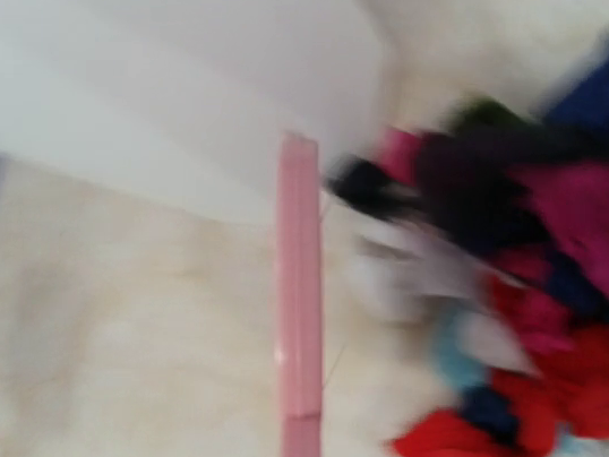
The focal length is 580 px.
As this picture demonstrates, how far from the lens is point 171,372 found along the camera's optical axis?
35.4cm

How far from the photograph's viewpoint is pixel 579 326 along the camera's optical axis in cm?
19.1

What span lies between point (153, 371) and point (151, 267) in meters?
0.075

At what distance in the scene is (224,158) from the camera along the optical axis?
26.1cm

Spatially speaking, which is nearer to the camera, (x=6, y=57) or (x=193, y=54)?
(x=6, y=57)

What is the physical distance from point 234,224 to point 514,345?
19.9cm

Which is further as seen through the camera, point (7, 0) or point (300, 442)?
point (7, 0)

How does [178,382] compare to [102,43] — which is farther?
[178,382]

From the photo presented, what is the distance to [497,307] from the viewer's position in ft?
0.708

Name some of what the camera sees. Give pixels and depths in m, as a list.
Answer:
- scraps (532, 291): 0.200 m
- brush (298, 313): 0.115 m

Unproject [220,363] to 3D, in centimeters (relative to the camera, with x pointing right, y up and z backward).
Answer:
(-4.9, -7.9, -33.1)

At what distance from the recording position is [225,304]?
1.124ft

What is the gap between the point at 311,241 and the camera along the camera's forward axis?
12.1 centimetres

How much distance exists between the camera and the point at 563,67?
25.4 centimetres

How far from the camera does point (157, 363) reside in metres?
0.364

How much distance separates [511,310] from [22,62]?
19.5cm

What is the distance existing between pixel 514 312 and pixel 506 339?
11 millimetres

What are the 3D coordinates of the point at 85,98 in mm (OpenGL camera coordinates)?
(-81, 48, -203)
